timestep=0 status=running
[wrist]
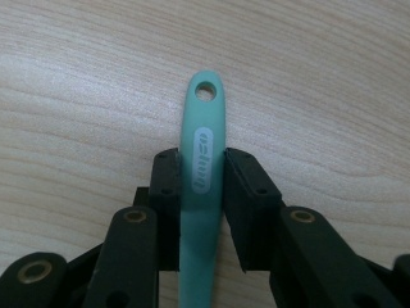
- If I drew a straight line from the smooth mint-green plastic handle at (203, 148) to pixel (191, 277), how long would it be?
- 0.042 m.
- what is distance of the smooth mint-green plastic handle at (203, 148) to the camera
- 0.090 m.
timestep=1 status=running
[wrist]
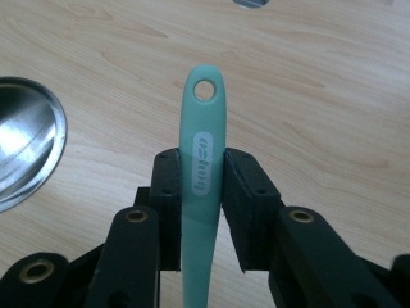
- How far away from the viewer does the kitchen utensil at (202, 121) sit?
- 0.094 m.
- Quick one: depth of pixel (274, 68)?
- 0.302 m.
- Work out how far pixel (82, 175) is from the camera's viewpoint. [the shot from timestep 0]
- 0.109 m.
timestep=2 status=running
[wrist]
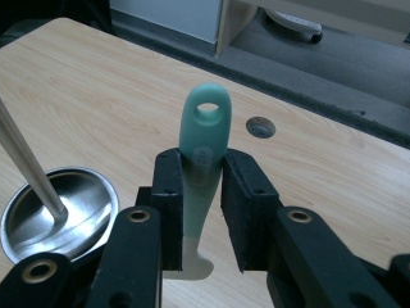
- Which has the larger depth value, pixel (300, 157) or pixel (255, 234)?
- Pixel (300, 157).
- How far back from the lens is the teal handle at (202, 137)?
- 0.097 m.
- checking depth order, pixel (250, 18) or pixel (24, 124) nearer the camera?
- Pixel (24, 124).
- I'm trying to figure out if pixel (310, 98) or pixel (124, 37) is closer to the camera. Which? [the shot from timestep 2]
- Pixel (310, 98).
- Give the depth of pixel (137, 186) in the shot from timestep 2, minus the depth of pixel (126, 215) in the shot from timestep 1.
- 0.314 m.
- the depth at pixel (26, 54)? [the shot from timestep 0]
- 0.108 m.
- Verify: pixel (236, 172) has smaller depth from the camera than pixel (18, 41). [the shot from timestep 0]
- Yes.
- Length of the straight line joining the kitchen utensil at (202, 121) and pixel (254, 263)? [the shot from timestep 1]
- 0.047 m.
